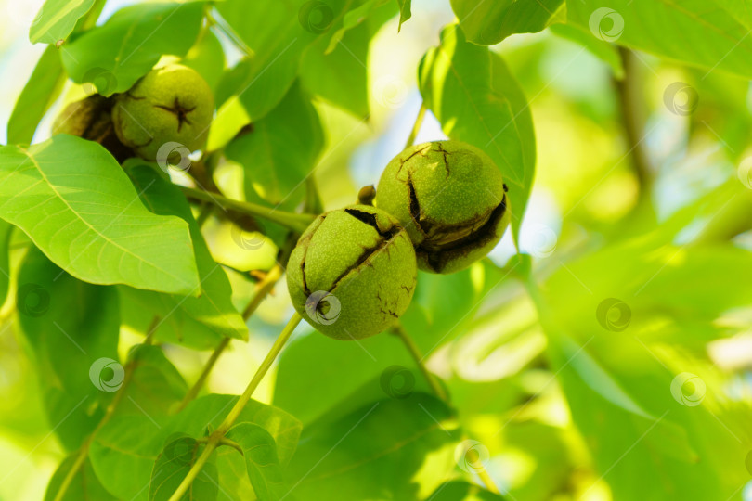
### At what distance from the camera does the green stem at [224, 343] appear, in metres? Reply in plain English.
The green stem at [224, 343] sits 0.403 metres from the camera.

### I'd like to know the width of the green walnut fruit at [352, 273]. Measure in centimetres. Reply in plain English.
The real width of the green walnut fruit at [352, 273] is roughly 4.4 centimetres.

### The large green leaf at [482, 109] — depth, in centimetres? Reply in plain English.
Relative to the camera, the large green leaf at [482, 109] sits at a depth of 38.1 centimetres.

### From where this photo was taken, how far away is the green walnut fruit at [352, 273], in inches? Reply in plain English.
Along the camera's viewing axis, the green walnut fruit at [352, 273] is 13.4 inches out.

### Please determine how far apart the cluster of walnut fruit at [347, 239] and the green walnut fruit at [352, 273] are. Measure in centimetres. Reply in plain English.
The green walnut fruit at [352, 273] lies at a distance from the cluster of walnut fruit at [347, 239] of about 1.1 centimetres.

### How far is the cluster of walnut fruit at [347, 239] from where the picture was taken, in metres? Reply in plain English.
The cluster of walnut fruit at [347, 239] lies at roughly 0.343 metres from the camera.

